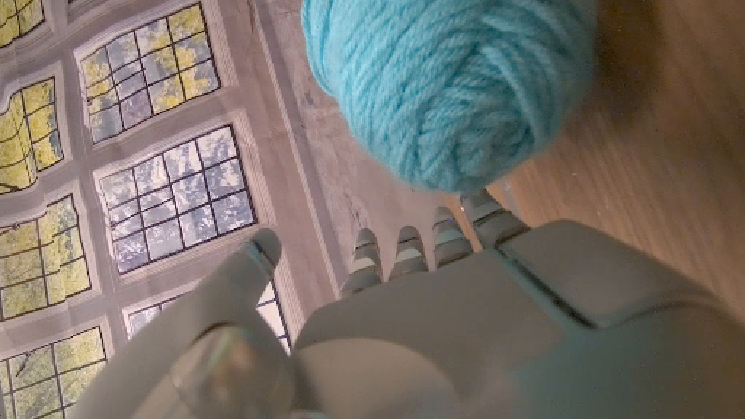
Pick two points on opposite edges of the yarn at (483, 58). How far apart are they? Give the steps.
Actual size ~ 11.5 cm
Edge pixels: (309, 58), (592, 58)
Size in the image = 592 - 309 = 283 px
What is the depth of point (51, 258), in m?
0.627
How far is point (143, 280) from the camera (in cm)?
56.2
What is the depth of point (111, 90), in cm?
61.2
